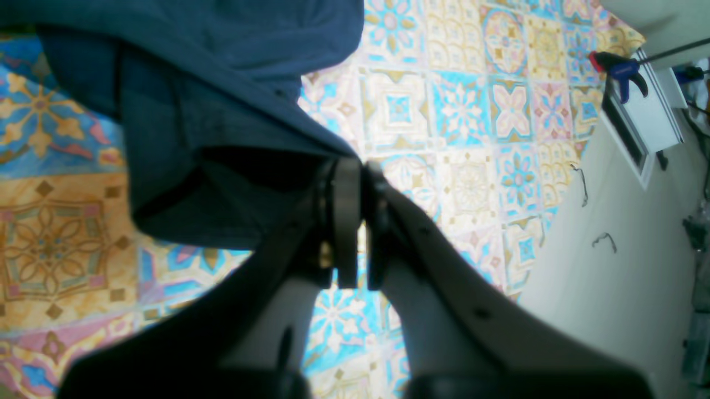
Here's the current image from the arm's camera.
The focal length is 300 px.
<question>Quick one: how much further out is the table at (471, 111) than point (243, 62) (cm)? Answer in JSON.</question>
<answer>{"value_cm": 13.3}</answer>
<question>Say which is more distant from the camera: point (54, 348) or the blue clamp at (620, 69). Answer in JSON.</question>
<answer>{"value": "blue clamp at (620, 69)"}</answer>
<question>What's the distance to the t-shirt at (221, 83) from the camera position (cm)? Answer in JSON.</question>
<answer>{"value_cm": 19.5}</answer>
<question>What's the range from the camera to point (581, 148) (cm)? Answer in JSON.</question>
<answer>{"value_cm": 46.4}</answer>
<question>Report the point-to-point distance between the t-shirt at (221, 83) and the blue clamp at (620, 69). I need it in cm. Answer in JSON.</question>
<answer>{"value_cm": 61.8}</answer>
